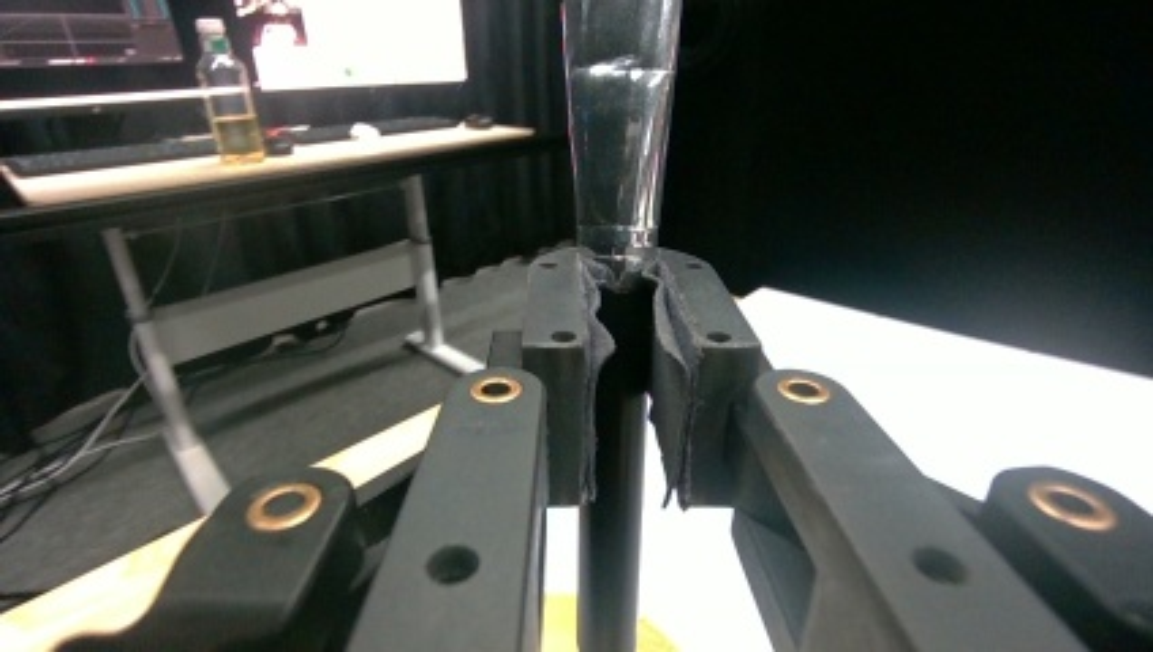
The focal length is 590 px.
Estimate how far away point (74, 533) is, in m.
1.304
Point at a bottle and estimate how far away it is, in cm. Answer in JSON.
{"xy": [221, 74], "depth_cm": 106.0}
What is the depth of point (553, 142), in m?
1.413
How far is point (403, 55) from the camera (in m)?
1.639
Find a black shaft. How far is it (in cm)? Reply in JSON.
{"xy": [610, 514], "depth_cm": 10.5}
